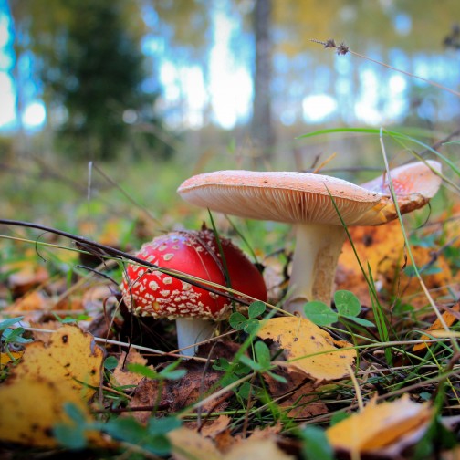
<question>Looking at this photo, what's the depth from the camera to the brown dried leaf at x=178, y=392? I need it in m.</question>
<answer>Somewhere near 0.227 m.</answer>
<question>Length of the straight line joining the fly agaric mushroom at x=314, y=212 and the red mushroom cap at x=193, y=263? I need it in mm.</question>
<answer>Just about 71 mm.</answer>
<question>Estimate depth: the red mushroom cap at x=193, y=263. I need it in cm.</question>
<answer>I'd estimate 25.8 cm.</answer>
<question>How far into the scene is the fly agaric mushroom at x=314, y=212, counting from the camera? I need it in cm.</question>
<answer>Somewhere near 26.0 cm.</answer>
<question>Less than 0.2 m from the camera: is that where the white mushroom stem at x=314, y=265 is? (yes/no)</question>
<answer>No.</answer>
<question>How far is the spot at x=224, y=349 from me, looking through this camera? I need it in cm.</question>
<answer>Approximately 25.8 cm.</answer>
